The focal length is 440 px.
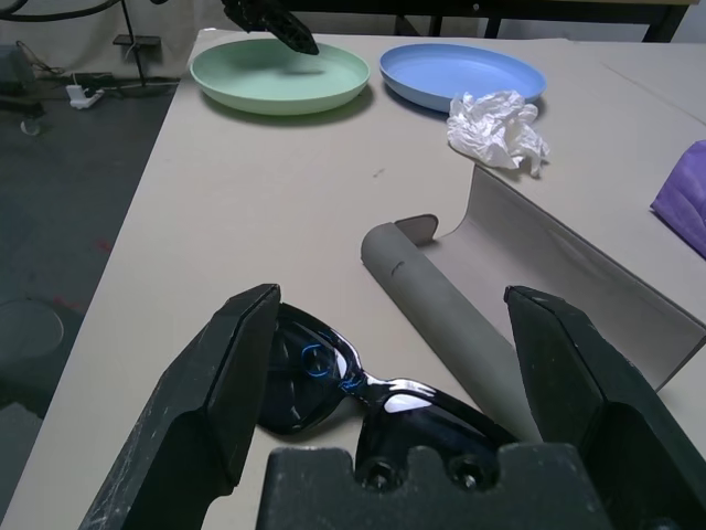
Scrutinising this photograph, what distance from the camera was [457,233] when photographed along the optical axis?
303 millimetres

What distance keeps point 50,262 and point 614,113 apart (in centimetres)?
149.7

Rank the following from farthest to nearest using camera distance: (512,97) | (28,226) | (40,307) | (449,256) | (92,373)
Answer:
(28,226) > (40,307) > (512,97) > (449,256) > (92,373)

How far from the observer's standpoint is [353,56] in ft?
1.722

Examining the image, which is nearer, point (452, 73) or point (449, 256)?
point (449, 256)

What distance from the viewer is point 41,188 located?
1.609 metres

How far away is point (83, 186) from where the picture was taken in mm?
1642

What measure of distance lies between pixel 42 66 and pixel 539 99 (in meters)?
2.459

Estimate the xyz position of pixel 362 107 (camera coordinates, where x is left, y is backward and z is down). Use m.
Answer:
(-0.015, -0.458, -0.164)

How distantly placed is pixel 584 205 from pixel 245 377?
1.105ft

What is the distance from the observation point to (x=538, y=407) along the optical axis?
3.97 inches

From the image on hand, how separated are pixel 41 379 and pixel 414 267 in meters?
1.142

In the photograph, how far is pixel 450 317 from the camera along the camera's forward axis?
21.6cm

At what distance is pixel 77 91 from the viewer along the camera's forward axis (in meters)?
2.058

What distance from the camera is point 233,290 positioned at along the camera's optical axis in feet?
0.816

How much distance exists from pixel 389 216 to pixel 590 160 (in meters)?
0.228

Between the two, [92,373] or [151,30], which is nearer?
[92,373]

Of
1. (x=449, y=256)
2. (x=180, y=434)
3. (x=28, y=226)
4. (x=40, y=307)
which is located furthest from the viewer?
(x=28, y=226)

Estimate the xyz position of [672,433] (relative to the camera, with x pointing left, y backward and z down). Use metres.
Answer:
(-0.053, -0.070, 0.028)

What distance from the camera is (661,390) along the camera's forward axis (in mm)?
222

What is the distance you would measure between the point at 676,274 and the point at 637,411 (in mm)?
278

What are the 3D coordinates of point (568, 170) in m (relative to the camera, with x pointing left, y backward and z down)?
(-0.199, -0.391, -0.084)

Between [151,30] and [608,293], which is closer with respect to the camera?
[608,293]
